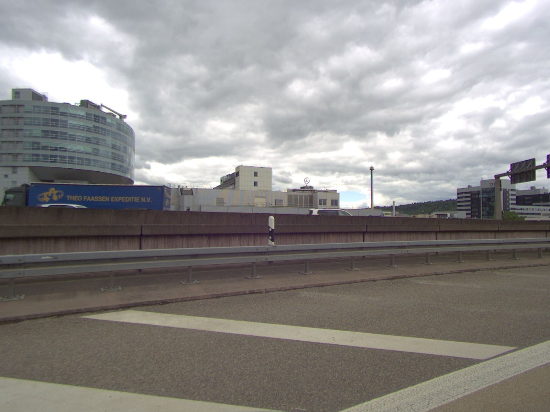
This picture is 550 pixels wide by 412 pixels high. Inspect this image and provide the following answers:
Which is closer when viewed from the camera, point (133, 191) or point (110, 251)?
point (110, 251)

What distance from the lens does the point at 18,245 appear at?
18.4 ft

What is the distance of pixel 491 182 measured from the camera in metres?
43.6

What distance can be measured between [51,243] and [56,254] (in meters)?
1.31

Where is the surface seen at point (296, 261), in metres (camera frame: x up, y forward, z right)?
(-1.35, 8.55, 0.54)

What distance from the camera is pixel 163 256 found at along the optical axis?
5701 millimetres

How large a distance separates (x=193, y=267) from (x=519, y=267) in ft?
28.9

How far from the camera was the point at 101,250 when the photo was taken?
6.27 metres

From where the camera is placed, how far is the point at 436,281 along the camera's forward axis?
719 cm

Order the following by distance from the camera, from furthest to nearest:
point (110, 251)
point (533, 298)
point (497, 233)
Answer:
1. point (497, 233)
2. point (533, 298)
3. point (110, 251)

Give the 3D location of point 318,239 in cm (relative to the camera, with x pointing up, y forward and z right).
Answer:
(-85, 888, 114)

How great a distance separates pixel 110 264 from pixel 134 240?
1.39m

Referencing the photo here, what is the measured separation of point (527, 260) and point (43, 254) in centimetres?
1228

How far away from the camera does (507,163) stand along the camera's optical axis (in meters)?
42.3

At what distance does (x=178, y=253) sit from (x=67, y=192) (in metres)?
33.9

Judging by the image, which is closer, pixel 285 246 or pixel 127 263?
pixel 127 263

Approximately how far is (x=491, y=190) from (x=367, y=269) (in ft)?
145

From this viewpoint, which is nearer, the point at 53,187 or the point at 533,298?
the point at 533,298

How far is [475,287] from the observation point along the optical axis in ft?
22.1

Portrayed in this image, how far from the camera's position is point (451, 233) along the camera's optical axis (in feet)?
37.3

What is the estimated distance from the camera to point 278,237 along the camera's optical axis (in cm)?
829

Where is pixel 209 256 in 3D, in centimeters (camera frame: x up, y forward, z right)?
(-86, 600, -118)

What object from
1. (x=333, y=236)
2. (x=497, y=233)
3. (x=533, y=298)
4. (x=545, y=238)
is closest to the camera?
(x=533, y=298)
